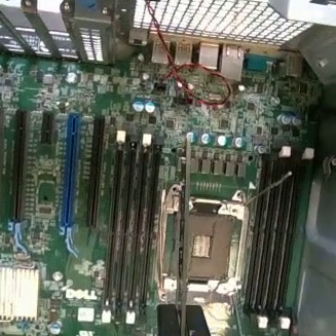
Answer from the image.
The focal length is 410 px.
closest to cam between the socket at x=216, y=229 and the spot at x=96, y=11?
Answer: spot at x=96, y=11
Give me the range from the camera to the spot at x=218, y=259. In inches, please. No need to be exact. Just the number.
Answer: 14
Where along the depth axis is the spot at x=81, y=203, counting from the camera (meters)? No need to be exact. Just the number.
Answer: 0.34
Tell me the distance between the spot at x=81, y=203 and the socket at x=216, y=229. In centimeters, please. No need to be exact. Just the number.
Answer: 12
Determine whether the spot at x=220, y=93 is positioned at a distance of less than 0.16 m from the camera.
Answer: no
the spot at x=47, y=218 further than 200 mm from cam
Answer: yes
